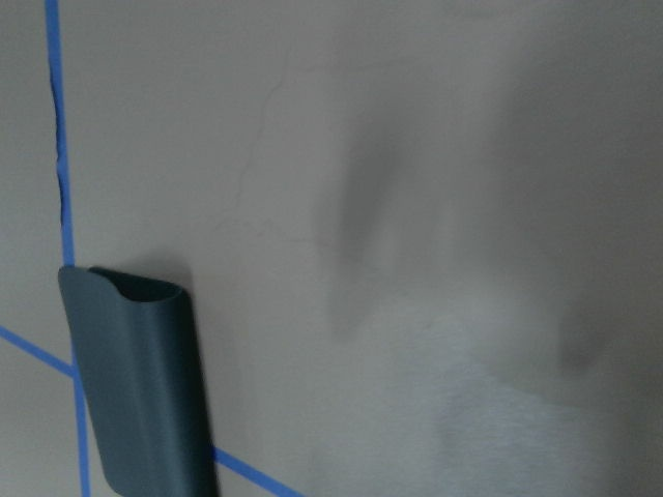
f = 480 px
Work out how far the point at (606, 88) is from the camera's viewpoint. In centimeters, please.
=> 14 cm from the camera.
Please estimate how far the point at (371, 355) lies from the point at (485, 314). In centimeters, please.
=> 5 cm or so.
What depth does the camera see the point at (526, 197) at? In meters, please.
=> It's roughly 0.16 m from the lens.
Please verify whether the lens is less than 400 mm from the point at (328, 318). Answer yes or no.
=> Yes
